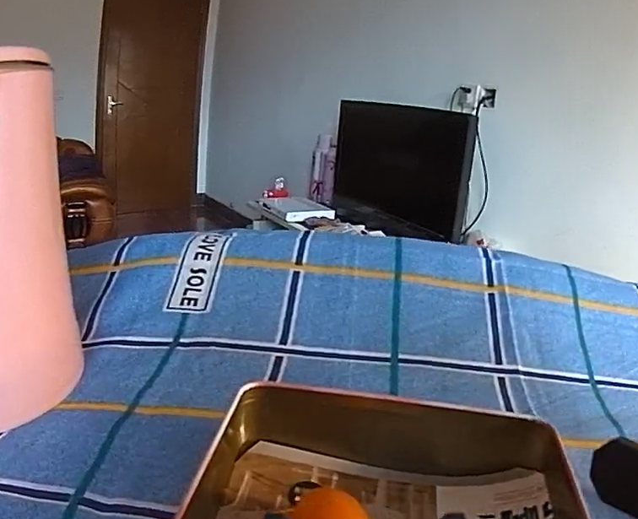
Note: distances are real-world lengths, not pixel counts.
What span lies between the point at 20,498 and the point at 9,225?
142 mm

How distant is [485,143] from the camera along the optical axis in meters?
1.712

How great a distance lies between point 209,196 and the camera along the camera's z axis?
444.3cm

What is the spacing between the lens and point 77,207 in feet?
9.673

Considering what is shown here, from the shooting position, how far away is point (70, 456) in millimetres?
235

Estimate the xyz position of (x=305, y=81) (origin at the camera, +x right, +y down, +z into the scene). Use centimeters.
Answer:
(-8.7, -101.6, 280.0)

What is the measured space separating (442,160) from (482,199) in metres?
0.209

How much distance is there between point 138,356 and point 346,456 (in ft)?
0.571

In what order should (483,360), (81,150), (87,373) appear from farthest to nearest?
(81,150) > (483,360) > (87,373)

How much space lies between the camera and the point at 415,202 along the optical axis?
1.802 metres

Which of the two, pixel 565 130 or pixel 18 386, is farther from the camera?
pixel 565 130

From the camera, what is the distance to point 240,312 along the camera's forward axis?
376 mm

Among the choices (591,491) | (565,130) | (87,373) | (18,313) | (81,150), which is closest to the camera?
(591,491)

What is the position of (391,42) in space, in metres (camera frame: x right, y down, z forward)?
(0.291, -0.973, 2.124)

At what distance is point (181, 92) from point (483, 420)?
14.533 feet

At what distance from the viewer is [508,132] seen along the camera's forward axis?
1.619 m

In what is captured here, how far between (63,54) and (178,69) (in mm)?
994

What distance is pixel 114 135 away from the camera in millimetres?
3992

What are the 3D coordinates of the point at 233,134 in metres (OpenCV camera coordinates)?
(-0.643, -0.965, 3.809)

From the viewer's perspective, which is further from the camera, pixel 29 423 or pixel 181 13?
pixel 181 13

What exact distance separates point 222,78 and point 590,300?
157.78 inches

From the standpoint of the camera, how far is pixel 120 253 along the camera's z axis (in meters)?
0.420

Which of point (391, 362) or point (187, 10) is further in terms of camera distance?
point (187, 10)
